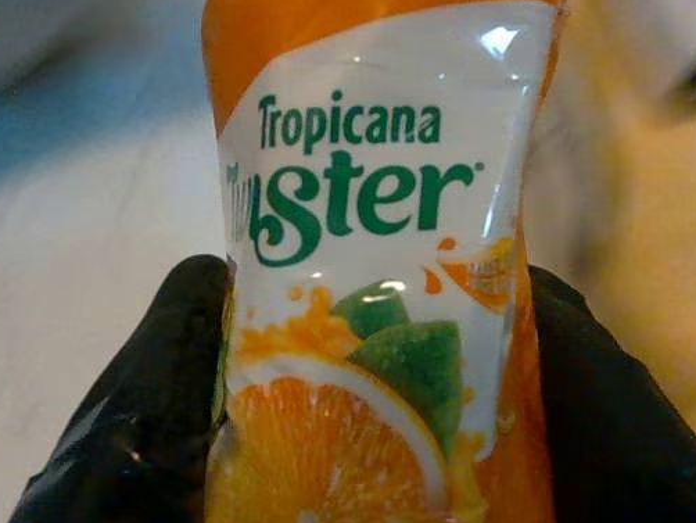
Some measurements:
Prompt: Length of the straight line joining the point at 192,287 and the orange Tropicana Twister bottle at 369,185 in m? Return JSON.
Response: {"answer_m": 0.030}

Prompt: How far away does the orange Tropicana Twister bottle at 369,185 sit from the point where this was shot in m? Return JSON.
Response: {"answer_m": 0.060}

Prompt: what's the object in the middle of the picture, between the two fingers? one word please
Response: bottle

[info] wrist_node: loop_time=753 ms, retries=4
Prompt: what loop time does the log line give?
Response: 753 ms

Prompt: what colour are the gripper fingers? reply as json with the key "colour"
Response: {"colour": "black"}

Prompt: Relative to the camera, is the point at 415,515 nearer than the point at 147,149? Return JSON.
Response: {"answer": true}

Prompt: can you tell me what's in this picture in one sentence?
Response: a tropicana twister orange drink bottle is held up close between two black gripper fingers, with a blurry background behind it.

